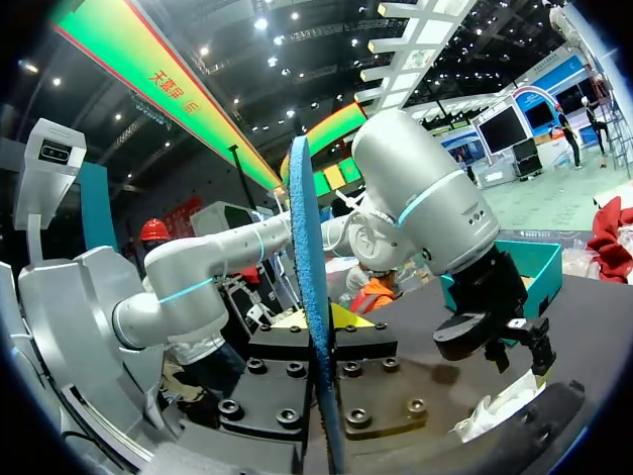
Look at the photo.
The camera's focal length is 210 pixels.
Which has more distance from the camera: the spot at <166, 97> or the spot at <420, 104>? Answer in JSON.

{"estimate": "spot at <420, 104>"}

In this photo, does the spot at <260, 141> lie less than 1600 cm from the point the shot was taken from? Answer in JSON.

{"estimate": true}

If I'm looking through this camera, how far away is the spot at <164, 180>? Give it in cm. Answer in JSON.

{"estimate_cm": 670}

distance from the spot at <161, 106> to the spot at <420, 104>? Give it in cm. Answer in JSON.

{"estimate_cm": 929}

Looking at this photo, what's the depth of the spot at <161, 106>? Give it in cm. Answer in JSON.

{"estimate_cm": 340}

